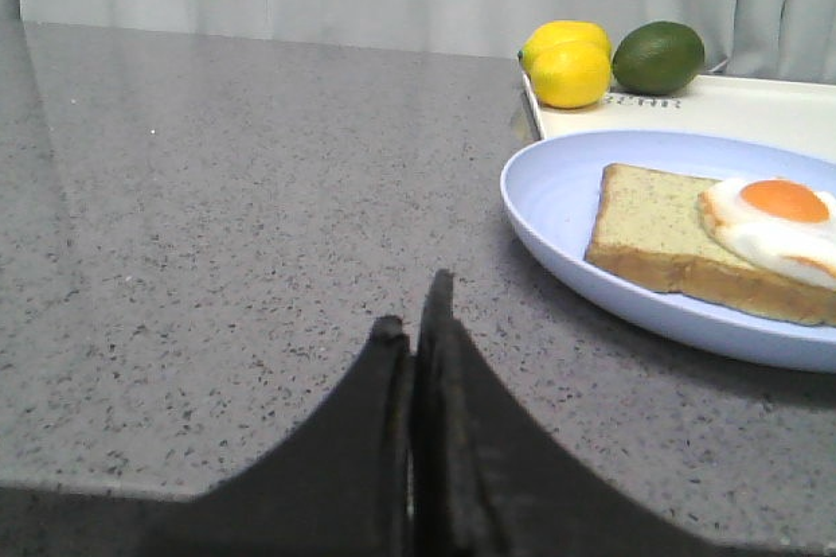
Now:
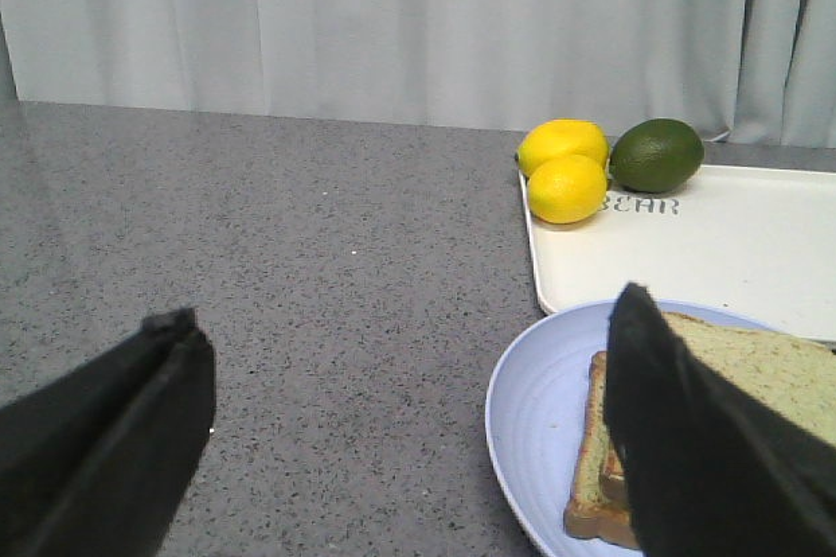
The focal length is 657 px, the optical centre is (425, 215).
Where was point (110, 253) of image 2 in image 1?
[112, 111]
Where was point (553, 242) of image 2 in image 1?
[558, 120]
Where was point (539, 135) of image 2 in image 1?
[543, 32]
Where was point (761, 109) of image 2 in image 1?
[758, 37]
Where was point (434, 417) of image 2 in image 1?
[442, 216]
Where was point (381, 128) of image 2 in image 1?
[383, 52]
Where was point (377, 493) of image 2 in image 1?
[385, 258]
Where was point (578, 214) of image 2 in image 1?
[583, 96]
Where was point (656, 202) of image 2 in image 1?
[659, 101]
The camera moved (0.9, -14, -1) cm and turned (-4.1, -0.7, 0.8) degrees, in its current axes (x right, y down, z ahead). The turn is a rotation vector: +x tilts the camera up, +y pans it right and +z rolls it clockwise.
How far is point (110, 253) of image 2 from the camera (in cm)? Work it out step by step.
In image 1: (112, 111)
Lens distortion: small
Corrected for the turn = (112, 111) rotated by (4.1, 0.7, -0.8) degrees = (116, 67)
Shift in y = 67 - 253 = -186 px
Pixels from centre = 67 - 215 = -148 px
Depth = (focal length * move down - pixels from centre * move ahead) / shift = (657 * (-14) - (-148) * (-1)) / (-186) = (-9198 - 148) / (-186) = -9346 / (-186) = 50.2 cm
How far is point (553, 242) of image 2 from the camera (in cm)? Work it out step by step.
In image 1: (558, 120)
Lens distortion: small
Corrected for the turn = (558, 120) rotated by (4.1, 0.7, -0.8) degrees = (566, 69)
Shift in y = 69 - 242 = -173 px
Pixels from centre = 69 - 215 = -146 px
Depth = (focal length * move down - pixels from centre * move ahead) / shift = (657 * (-14) - (-146) * (-1)) / (-173) = (-9198 - 146) / (-173) = -9344 / (-173) = 54.0 cm
